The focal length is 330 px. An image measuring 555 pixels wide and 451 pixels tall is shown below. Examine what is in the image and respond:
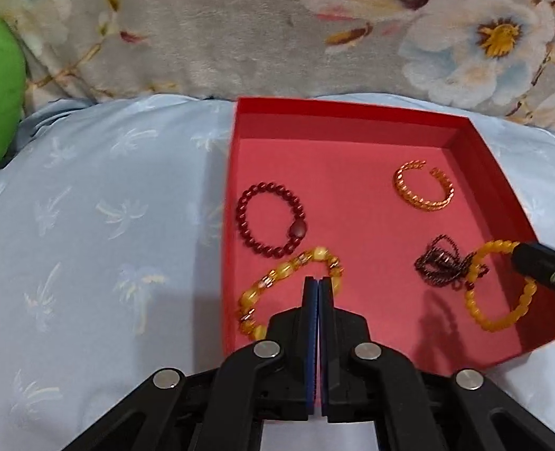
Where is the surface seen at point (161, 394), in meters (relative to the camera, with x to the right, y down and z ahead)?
(-0.028, 0.040, 0.066)

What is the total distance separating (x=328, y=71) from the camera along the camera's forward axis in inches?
14.55

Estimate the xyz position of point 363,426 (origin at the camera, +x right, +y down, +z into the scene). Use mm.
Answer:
(48, 125, 168)

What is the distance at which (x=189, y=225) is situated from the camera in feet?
0.83

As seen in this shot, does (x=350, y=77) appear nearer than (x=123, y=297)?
No

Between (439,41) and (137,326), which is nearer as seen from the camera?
(137,326)

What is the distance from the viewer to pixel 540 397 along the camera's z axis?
0.17 meters

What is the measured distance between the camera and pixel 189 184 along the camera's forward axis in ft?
0.91

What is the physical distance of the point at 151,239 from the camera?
0.791 ft

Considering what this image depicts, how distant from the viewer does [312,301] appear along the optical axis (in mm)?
106

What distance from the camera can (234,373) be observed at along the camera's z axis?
0.07 metres

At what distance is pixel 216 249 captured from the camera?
9.49 inches

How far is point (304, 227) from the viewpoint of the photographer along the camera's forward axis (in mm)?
249

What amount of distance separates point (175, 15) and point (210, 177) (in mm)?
199

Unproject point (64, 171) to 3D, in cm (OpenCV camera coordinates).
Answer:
(-21.6, -4.9, 27.3)

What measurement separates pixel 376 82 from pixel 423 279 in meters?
0.28

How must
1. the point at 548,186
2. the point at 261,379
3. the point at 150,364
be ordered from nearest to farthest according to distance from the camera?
1. the point at 261,379
2. the point at 150,364
3. the point at 548,186

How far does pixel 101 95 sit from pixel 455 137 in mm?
464

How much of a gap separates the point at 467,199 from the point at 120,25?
17.14 inches

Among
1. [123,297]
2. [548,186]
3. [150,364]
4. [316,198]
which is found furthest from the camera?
[548,186]

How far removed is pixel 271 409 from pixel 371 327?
15.8cm

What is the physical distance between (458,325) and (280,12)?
1.148 feet

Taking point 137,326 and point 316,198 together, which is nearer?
point 137,326
